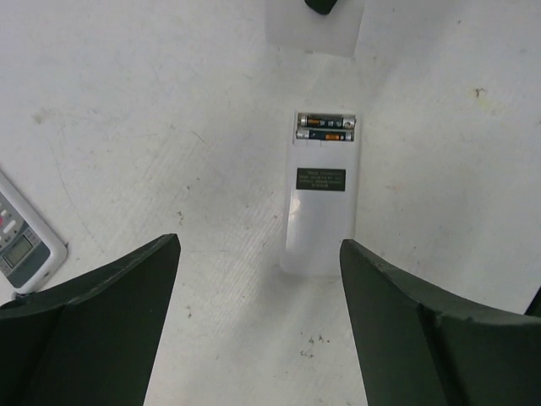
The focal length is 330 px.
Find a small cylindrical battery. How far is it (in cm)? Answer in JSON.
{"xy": [305, 133], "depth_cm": 26.4}
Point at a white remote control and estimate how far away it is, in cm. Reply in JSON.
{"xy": [32, 253], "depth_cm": 28.4}
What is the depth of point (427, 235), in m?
0.255
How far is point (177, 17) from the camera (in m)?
0.305
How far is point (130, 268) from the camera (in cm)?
10.2
